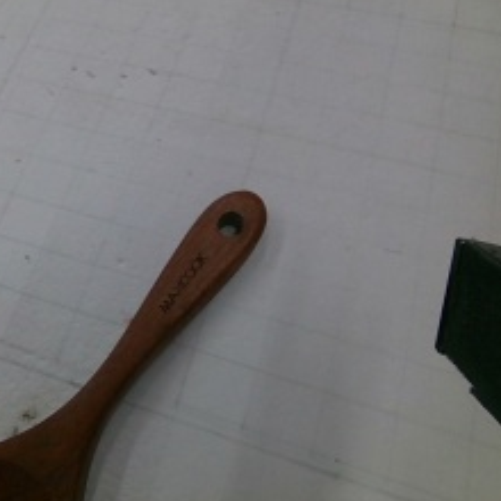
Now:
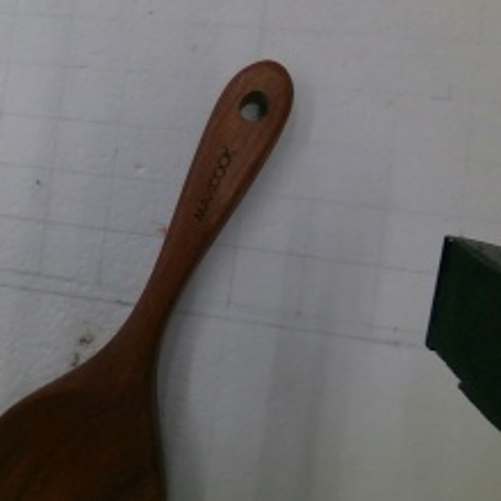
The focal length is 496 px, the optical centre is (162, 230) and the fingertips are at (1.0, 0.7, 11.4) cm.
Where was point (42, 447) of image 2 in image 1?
out of view
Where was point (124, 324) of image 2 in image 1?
[69, 401]
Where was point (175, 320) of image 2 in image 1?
[122, 410]
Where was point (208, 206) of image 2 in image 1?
[174, 300]
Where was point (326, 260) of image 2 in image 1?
[277, 378]
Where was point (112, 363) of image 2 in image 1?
[49, 436]
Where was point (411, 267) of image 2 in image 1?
[356, 399]
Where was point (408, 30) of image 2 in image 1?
[369, 193]
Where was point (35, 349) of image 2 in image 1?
out of view
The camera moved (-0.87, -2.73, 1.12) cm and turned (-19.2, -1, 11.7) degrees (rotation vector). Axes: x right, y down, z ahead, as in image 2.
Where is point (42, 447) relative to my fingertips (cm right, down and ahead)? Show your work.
In image 1: out of view, so can't triangulate
Depth by eye ~ 17.1 cm
Right of the camera = (x - centre x) * depth / focal length = (42 - 162) * 17.1 / 496 = -4.1 cm
Down from the camera = (y - centre y) * depth / focal length = (447 - 230) * 17.1 / 496 = 7.5 cm
Offset = (right, down, depth) - fingertips = (-4.1, 7.5, 17.1) - (1.0, 0.7, 11.4) = (-5.1, 6.8, 5.7) cm
Would closing now pinch that exact spot? no
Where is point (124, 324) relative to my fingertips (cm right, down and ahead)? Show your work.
In image 1: (69, 401)
Lens distortion: small
With the camera's turn undone = (69, 401) rotated by (19.2, 1, -11.7) degrees = (101, 243)
Parallax in y = 243 - 324 = -81 px
Pixels from centre = 243 - 230 = 13 px
Depth = (focal length * move down - pixels from centre * move ahead) / parallax = (496 * (-2.73) - 13 * 1.12) / (-81) = (-1354.08 - 14.56) / (-81) = -1368.64 / (-81) = 16.9 cm
Right of the camera = (x - centre x) * depth / focal length = (124 - 162) * 16.9 / 496 = -1.3 cm
Down from the camera = (y - centre y) * depth / focal length = (324 - 230) * 16.9 / 496 = 3.2 cm
Offset = (right, down, depth) - fingertips = (-1.3, 3.2, 16.9) - (1.0, 0.7, 11.4) = (-2.3, 2.5, 5.5) cm
Would closing now pinch that exact spot? no
